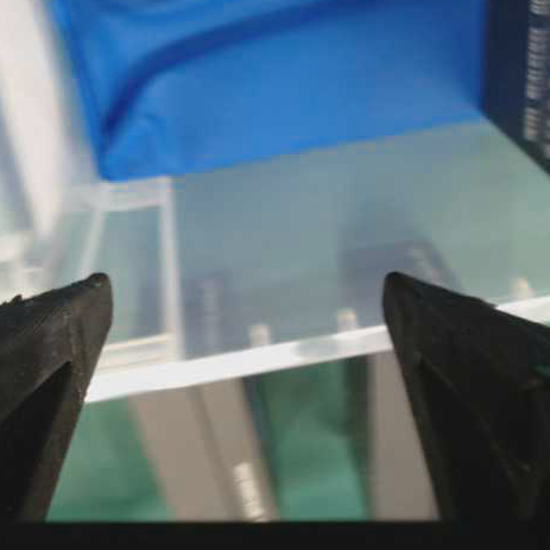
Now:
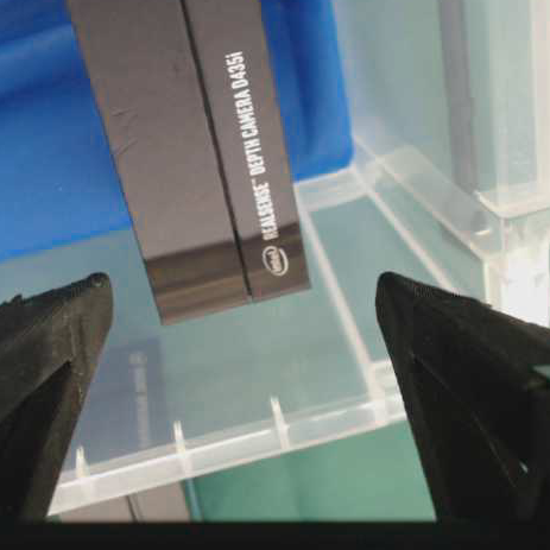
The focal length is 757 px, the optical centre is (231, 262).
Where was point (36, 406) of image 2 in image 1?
on the gripper
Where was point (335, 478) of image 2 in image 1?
out of view
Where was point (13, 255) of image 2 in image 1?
[347, 140]
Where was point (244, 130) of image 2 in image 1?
out of view
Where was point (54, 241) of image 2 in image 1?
[386, 129]
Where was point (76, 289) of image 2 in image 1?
on the gripper
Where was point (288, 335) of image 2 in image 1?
out of view
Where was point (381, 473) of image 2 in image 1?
out of view
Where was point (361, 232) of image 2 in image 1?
out of view
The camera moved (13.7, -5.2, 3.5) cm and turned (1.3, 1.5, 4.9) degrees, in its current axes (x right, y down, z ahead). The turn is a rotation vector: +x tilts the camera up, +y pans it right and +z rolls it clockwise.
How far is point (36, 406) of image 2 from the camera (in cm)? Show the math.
Same point in image 1: it moves with the camera, so can't triangulate
Estimated depth ≈ 13.8 cm
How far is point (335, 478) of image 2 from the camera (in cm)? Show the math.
Same point in image 1: out of view, so can't triangulate
Estimated depth ≈ 45.9 cm
